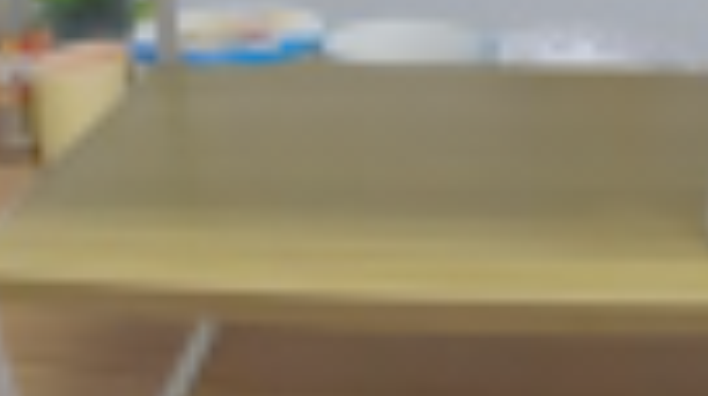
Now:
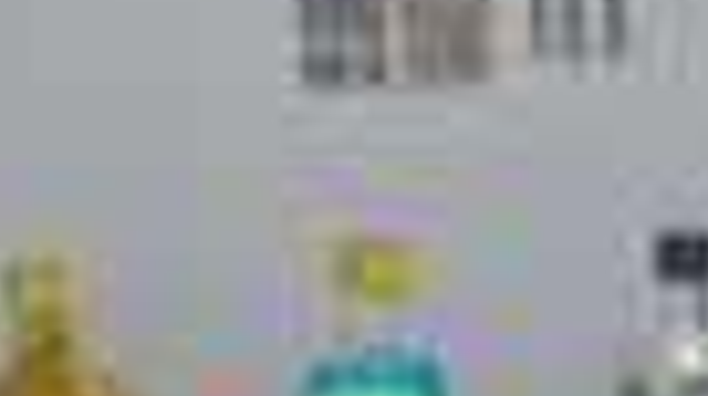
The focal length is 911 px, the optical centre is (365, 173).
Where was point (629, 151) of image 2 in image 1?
out of view
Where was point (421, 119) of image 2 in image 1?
out of view
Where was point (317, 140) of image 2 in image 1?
out of view
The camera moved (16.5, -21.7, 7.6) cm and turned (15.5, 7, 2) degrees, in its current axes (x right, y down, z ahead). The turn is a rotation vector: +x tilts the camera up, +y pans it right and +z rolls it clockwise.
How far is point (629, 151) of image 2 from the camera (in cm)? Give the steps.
In image 1: out of view, so can't triangulate
Depth by eye ≈ 195.1 cm
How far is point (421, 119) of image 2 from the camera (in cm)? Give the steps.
In image 1: out of view, so can't triangulate
Depth by eye ≈ 194.5 cm
